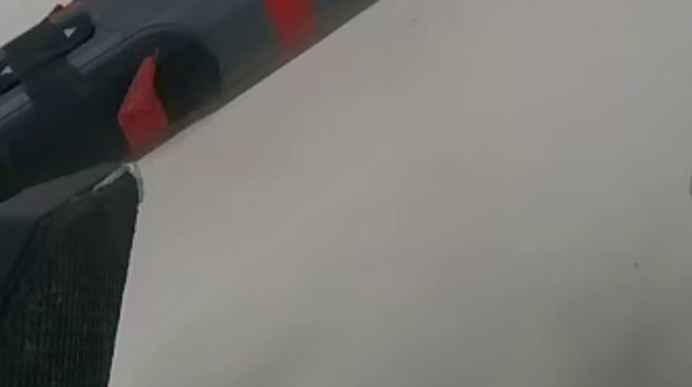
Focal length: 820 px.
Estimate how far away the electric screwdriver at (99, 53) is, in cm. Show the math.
Actual size ~ 3.4 cm
Edge pixels: (69, 6), (156, 141)
Apparent size = sqrt((156 - 69)**2 + (141 - 6)**2) = 161 px
Depth = focal length * actual size / apparent size = 820 * 3.4 / 161 = 17.3 cm
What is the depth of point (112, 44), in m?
0.16
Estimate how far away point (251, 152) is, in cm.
17.7
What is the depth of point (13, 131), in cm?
16.0
